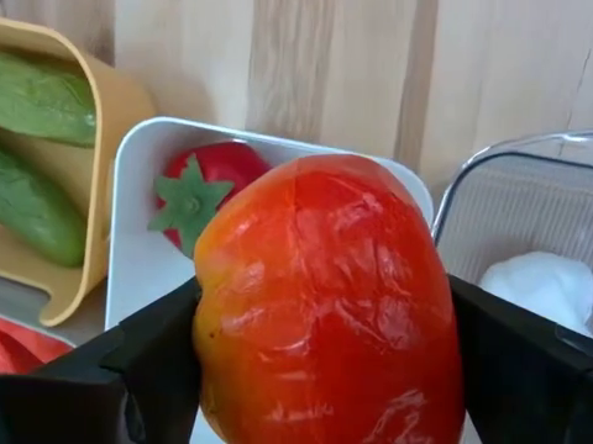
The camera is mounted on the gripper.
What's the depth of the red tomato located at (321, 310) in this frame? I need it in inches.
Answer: 2.9 in
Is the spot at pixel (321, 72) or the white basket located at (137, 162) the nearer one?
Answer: the white basket located at (137, 162)
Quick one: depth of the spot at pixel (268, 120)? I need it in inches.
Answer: 9.6 in
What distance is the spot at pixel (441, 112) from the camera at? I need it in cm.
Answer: 23.0 cm
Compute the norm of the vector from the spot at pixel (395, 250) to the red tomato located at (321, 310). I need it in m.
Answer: 0.019 m
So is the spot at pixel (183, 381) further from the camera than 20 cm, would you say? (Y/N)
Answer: N
